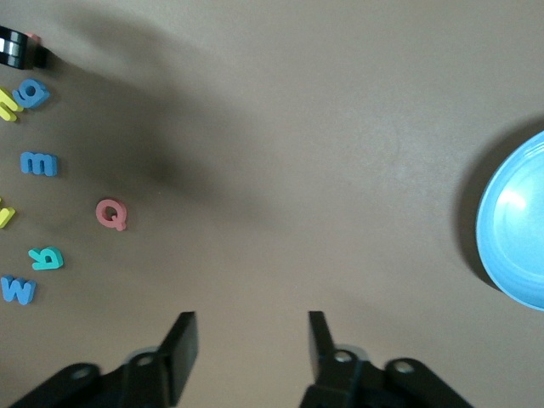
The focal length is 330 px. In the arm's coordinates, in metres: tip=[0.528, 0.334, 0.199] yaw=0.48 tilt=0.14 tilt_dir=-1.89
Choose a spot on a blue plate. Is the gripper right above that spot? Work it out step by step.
Blue plate: pixel (511, 212)
Where the gripper would land: (280, 221)
Gap right in the picture ≈ 0.236 m
Gap up in the picture ≈ 0.015 m
Picture right, in the arm's axes = (cos(yaw), sin(yaw)) = (cos(0.48), sin(0.48)) = (0.887, 0.462)
Picture up, in the arm's axes = (-sin(yaw), cos(yaw)) = (-0.462, 0.887)
Move = gap right * picture right + gap up * picture up = 0.236 * (0.887, 0.462) + 0.015 * (-0.462, 0.887) = (0.202, 0.122) m
Goal = tip + move = (0.528, 0.334) + (0.202, 0.122) = (0.730, 0.456) m
Length of the move = sqrt(0.202^2 + 0.122^2) = 0.236 m
Lined up (within 0.02 m)? 0.236 >= 0.02, so no
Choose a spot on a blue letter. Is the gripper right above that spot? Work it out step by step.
Blue letter: pixel (40, 163)
Where the gripper would land: (280, 221)
Gap right in the picture ≈ -0.265 m
Gap up in the picture ≈ 0.066 m
Picture right, in the arm's axes = (cos(yaw), sin(yaw)) = (cos(0.48), sin(0.48)) = (0.887, 0.462)
Picture up, in the arm's axes = (-sin(yaw), cos(yaw)) = (-0.462, 0.887)
Move = gap right * picture right + gap up * picture up = -0.265 * (0.887, 0.462) + 0.066 * (-0.462, 0.887) = (-0.266, -0.064) m
Goal = tip + move = (0.528, 0.334) + (-0.266, -0.064) = (0.262, 0.270) m
Length of the move = sqrt((-0.266)^2 + (-0.064)^2) = 0.274 m
Lined up (within 0.02 m)? 0.274 >= 0.02, so no
